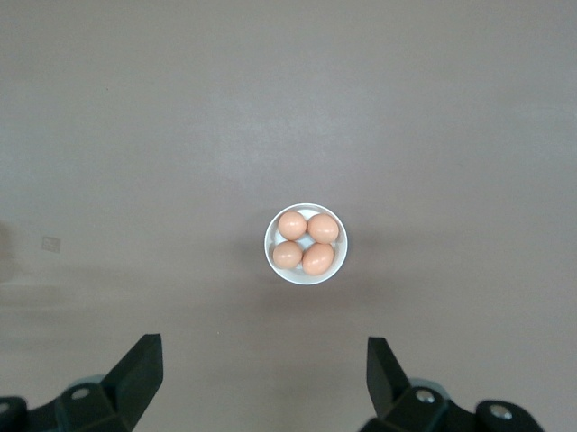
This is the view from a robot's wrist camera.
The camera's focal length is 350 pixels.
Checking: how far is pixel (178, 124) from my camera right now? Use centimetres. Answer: The camera is 53.2 centimeters from pixel (178, 124).
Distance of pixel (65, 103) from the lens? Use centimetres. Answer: About 53.1 centimeters from the camera.
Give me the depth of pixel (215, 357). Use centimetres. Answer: I'd estimate 57.2 centimeters.
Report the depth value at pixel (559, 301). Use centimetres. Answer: Depth: 55.5 centimeters.
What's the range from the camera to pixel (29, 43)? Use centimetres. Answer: Estimated at 52.3 centimeters.
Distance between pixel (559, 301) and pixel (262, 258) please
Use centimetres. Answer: approx 48.1 centimeters
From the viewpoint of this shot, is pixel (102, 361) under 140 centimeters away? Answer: Yes
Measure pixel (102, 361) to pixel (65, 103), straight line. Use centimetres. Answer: Estimated: 42.0 centimeters.
